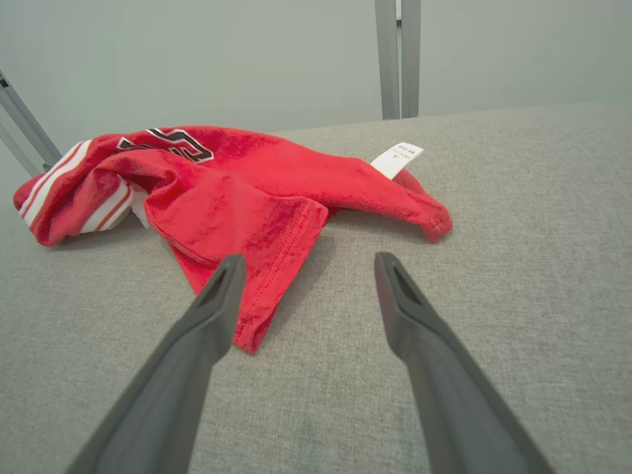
**Question:** Point (x=394, y=186) is further than point (x=536, y=339) by how much? A rough figure will do.
**Answer:** 6 cm

**Question:** Point (x=243, y=124) is further than point (x=104, y=315) by how much? A rough figure will do.
**Answer:** 54 cm

**Question:** Point (x=365, y=102) is further than point (x=116, y=297) by how much? A rough figure will do.
**Answer:** 44 cm

**Question:** How far apart are point (x=243, y=124) and point (x=116, y=297) in real space, point to point? A rough figure will do.
**Answer:** 62 cm

**Question:** What depth does the camera see point (x=187, y=93) at? A rough figure will do.
**Answer:** 75 cm

**Question:** I need the actual distance from point (x=187, y=93) to point (x=104, y=315), not the on-screen one. A rough figure will do.
**Answer:** 66 cm

**Question:** How far would I have to move to get from point (x=536, y=339) to point (x=365, y=102) in a straight line? A rough figure will do.
**Answer:** 62 cm

